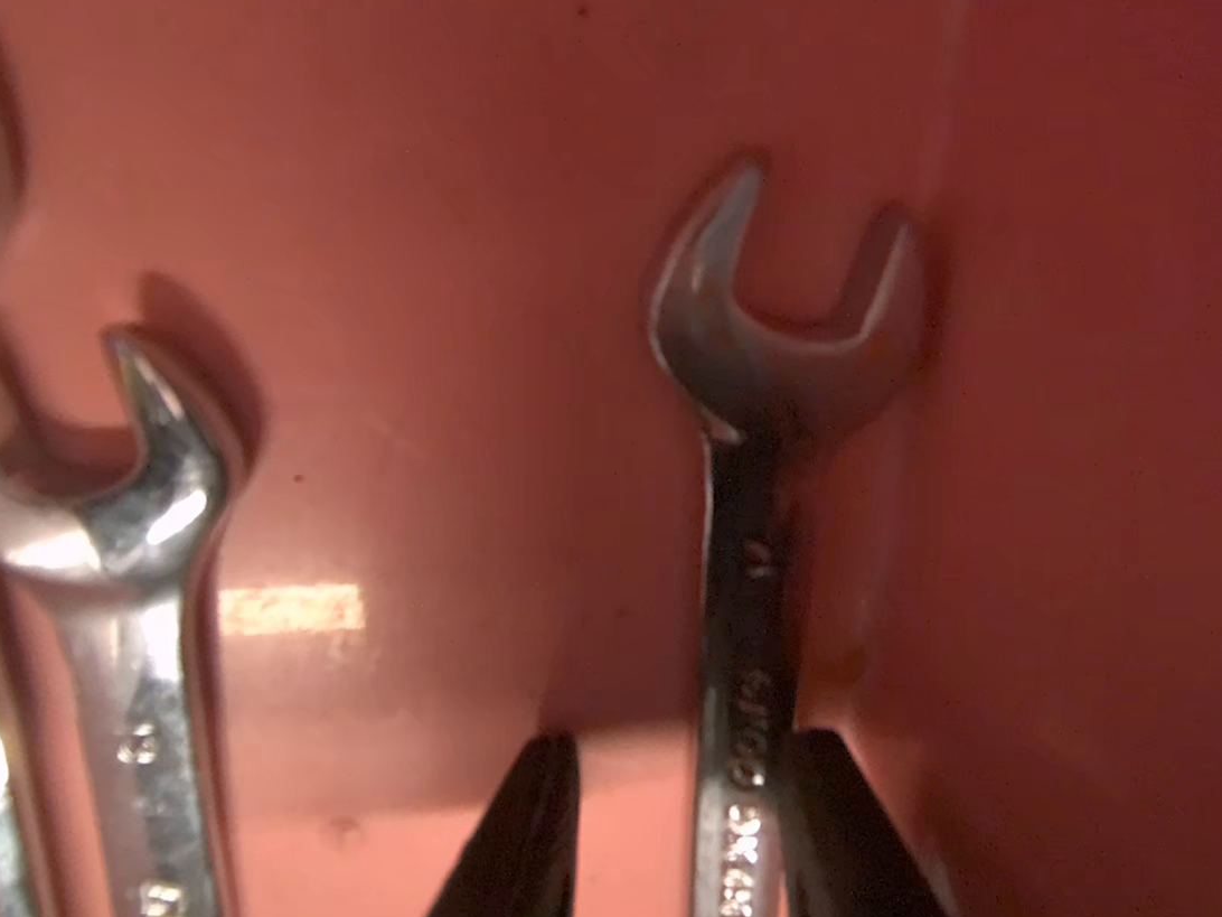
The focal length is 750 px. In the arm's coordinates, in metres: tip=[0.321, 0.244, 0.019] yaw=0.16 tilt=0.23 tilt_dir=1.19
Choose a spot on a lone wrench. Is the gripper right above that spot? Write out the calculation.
Lone wrench: pixel (731, 605)
Where the gripper would land: (686, 810)
Offset right in the image ≈ 0.004 m
Offset up in the image ≈ 0.026 m
Image right, in the arm's axes = (cos(yaw), sin(yaw)) = (cos(0.16), sin(0.16)) = (0.987, 0.159)
Image up, in the arm's axes = (-sin(yaw), cos(yaw)) = (-0.159, 0.987)
Move = offset right × image right + offset up × image up = 0.004 × (0.987, 0.159) + 0.026 × (-0.159, 0.987) = (0.000, 0.026) m
Target = tip + move = (0.321, 0.244) + (0.000, 0.026) = (0.321, 0.270) m
Length of the move = √(0.000² + 0.026²) = 0.026 m
Lined up (within 0.02 m)? 0.026 ≥ 0.02, so no
